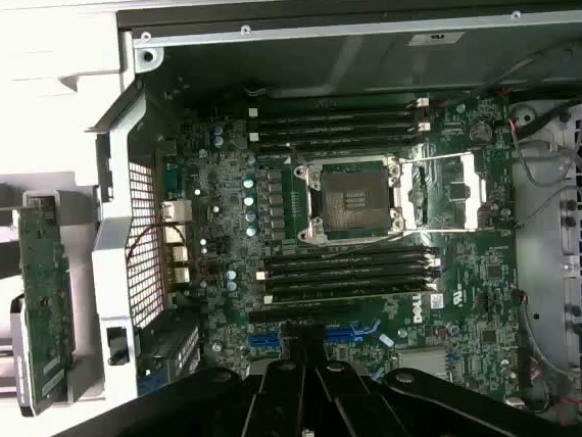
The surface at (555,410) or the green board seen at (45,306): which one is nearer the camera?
the green board seen at (45,306)

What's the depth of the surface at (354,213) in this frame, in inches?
13.8 in

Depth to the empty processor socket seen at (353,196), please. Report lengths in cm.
35.1 cm

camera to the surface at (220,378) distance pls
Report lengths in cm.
10.2 cm

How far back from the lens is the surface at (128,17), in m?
0.195 m

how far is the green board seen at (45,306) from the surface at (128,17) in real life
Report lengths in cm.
22.7 cm

